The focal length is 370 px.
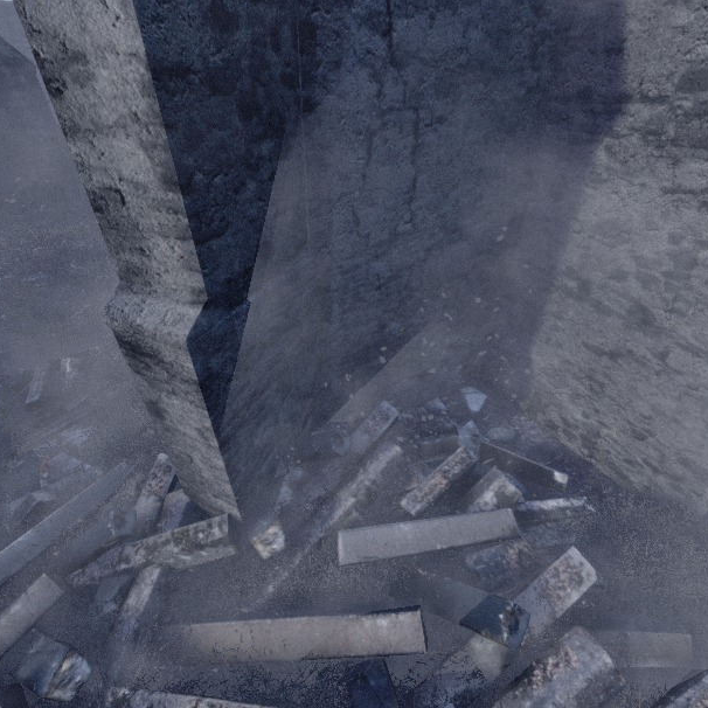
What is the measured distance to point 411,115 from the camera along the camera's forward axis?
9.07 feet

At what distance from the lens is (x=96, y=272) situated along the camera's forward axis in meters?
7.37

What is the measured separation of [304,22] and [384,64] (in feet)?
1.98

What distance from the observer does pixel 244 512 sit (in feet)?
9.17

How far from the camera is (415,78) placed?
2.65m

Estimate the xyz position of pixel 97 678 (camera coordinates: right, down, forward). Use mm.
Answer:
(-1597, 2015, 2310)

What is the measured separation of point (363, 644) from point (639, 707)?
5.36 ft

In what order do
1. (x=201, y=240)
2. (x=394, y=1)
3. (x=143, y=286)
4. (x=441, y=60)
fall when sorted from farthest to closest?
(x=441, y=60) > (x=394, y=1) > (x=143, y=286) > (x=201, y=240)

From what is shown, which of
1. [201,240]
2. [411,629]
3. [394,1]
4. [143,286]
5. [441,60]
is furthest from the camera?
[441,60]

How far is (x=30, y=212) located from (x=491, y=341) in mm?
14339

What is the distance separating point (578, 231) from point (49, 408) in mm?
6102

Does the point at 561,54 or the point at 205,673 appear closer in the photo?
the point at 205,673

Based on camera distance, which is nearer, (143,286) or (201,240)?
(201,240)

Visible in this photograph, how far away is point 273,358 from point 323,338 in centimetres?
78

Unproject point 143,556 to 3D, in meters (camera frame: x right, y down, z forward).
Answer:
(-1.54, 1.48, 2.71)

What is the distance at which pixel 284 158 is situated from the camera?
91.6 inches

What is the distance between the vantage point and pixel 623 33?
110 inches

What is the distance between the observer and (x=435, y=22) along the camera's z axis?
253cm

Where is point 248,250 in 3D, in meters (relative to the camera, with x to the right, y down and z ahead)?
(-0.62, -0.60, 2.17)

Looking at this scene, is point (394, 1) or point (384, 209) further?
point (384, 209)

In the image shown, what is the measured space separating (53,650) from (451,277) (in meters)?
4.10

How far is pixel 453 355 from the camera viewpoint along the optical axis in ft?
14.9

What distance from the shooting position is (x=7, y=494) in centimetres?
335
